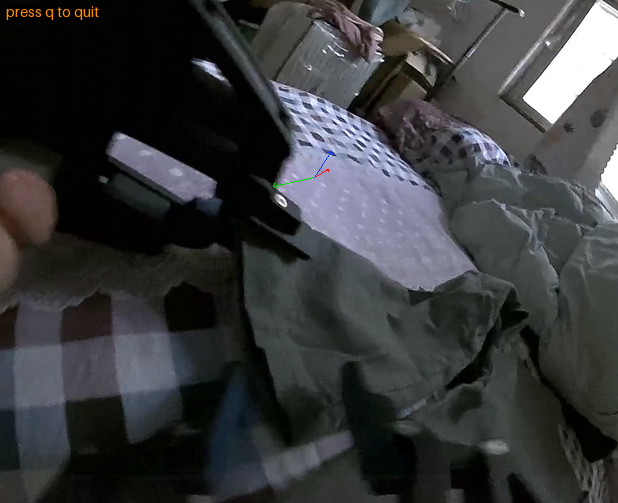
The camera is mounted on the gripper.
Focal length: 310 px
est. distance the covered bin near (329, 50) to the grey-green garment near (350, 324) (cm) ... 106.4
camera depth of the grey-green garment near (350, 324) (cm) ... 15.9
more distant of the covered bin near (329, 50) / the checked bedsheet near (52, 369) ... covered bin
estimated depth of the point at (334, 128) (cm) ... 54.6
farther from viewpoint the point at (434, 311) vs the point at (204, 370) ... point at (434, 311)
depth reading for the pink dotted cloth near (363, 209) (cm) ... 36.1
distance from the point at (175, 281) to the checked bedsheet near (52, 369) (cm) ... 7.1
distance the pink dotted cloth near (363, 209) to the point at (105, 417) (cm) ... 33.3
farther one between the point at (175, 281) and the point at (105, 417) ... point at (175, 281)
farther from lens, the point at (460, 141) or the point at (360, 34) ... point at (360, 34)
